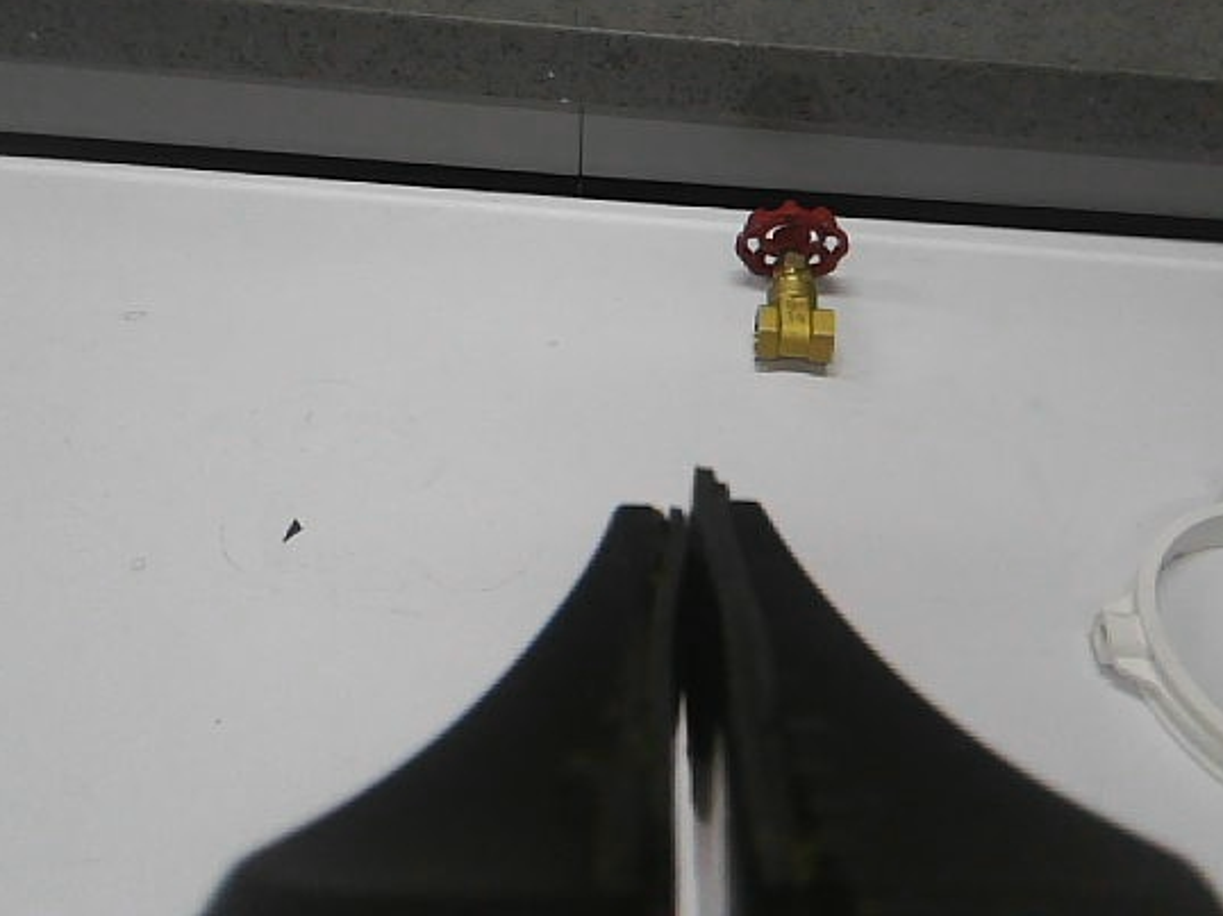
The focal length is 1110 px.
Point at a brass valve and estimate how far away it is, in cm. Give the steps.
Position in the image: (789, 244)
Edge pixels: (786, 359), (794, 202)
Span in the image = √((794 - 786)² + (359 - 202)²) = 157 px
Physical span ≈ 7.4 cm
Distance = focal length · physical span / span in the image = 1110 · 7.4 / 157 = 52.3 cm
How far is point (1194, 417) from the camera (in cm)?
48.4
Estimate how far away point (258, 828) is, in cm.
32.6
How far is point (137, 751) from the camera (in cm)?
34.2
